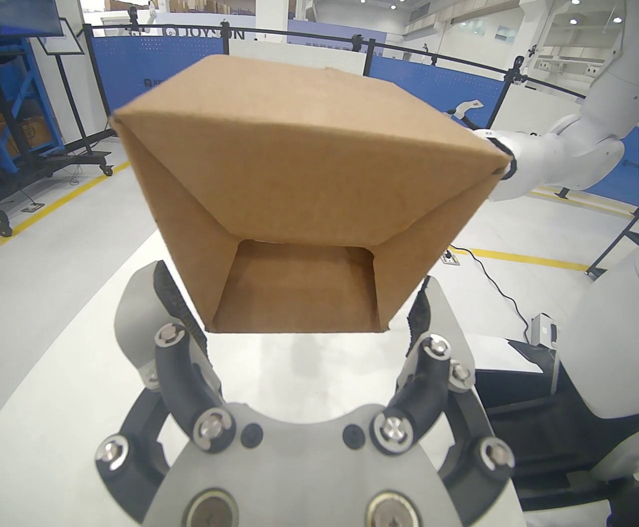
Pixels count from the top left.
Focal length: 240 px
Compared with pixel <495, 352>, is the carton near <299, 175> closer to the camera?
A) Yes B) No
A)

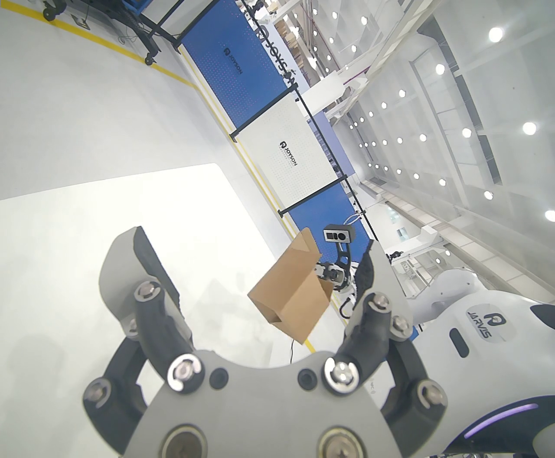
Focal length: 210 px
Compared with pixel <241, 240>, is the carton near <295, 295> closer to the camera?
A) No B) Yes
B)

